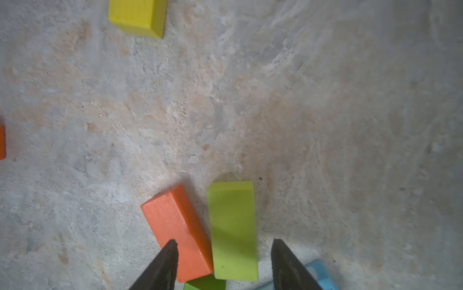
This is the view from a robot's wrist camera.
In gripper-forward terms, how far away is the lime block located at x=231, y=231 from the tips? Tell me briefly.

1.2 centimetres or so.

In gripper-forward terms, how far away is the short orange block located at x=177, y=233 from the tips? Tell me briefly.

1.6 centimetres or so.

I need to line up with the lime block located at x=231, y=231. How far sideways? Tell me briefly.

0.4 centimetres right.

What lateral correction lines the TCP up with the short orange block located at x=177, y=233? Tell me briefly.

Just about 3.3 centimetres left.

